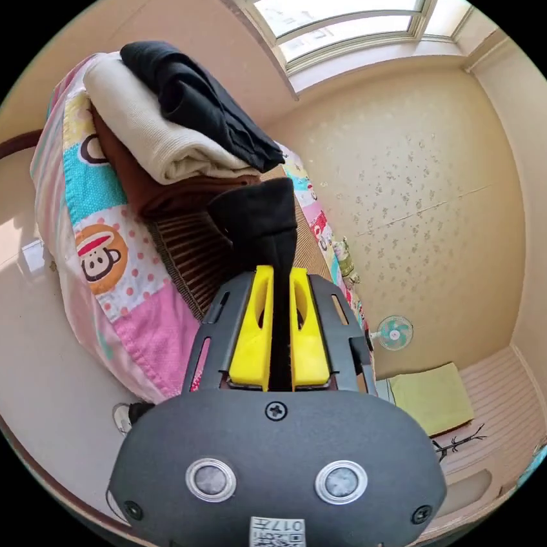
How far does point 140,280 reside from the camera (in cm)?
17.3

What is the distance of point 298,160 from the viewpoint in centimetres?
130.2

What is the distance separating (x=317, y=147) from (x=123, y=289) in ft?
5.348

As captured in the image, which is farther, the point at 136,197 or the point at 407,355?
the point at 407,355

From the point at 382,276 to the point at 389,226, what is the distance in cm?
46.0

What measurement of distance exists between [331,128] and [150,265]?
165.7 centimetres

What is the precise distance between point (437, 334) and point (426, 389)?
2.334 feet

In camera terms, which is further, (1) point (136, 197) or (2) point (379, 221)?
(2) point (379, 221)

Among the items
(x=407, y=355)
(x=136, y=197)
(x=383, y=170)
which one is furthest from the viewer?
(x=407, y=355)

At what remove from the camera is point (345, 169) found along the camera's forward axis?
1.273 meters

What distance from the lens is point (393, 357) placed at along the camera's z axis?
68.23 inches

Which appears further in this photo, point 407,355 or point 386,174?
point 407,355

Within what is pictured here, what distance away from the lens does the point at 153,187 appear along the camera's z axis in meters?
0.154

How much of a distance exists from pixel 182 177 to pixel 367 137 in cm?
160.7

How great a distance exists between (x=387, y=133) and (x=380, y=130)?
0.063 m

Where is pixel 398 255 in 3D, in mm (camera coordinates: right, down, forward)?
(1102, -159, 1371)

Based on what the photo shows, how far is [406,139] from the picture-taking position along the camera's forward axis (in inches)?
38.39

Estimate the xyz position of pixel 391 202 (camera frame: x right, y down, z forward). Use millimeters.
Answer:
(975, -585, 1239)

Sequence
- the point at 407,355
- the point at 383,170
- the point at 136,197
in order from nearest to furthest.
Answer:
1. the point at 136,197
2. the point at 383,170
3. the point at 407,355

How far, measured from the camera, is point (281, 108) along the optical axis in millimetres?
1098

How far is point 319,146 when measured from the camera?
1.262 meters

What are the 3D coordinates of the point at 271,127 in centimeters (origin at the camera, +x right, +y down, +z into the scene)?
(-3.4, -128.6, 129.9)

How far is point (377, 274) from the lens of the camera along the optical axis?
150.0 centimetres
